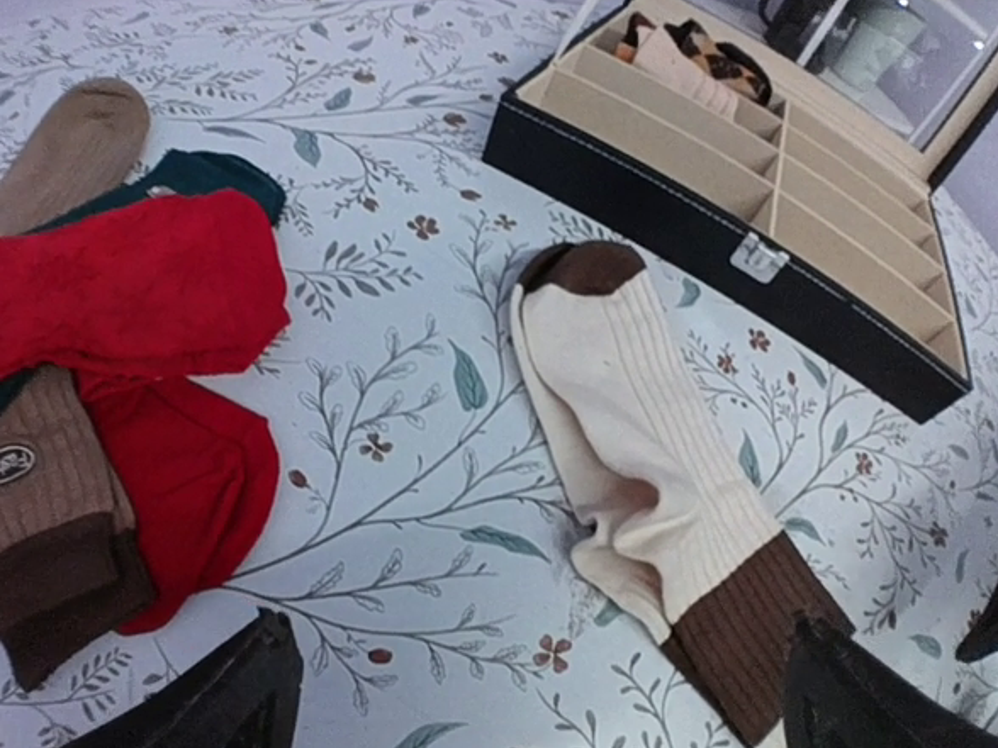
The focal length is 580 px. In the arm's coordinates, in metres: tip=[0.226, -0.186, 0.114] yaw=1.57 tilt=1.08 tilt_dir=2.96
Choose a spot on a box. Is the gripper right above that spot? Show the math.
Box: pixel (793, 202)
Where the gripper would land: (443, 681)
Gap right in the image: about 0.186 m
Gap up in the image: about 0.260 m
Image right, in the arm's axes = (cos(yaw), sin(yaw)) = (cos(1.57), sin(1.57)) = (0.001, 1.000)
Image up, in the arm's axes = (-sin(yaw), cos(yaw)) = (-1.000, 0.001)
Move = gap right * image right + gap up * image up = 0.186 * (0.001, 1.000) + 0.260 * (-1.000, 0.001) = (-0.260, 0.186) m
Target = tip + move = (0.226, -0.186) + (-0.260, 0.186) = (-0.034, 0.000) m
Length of the move = sqrt((-0.260)^2 + 0.186^2) = 0.320 m
Lined up (within 0.02 m)? 0.320 >= 0.02, so no
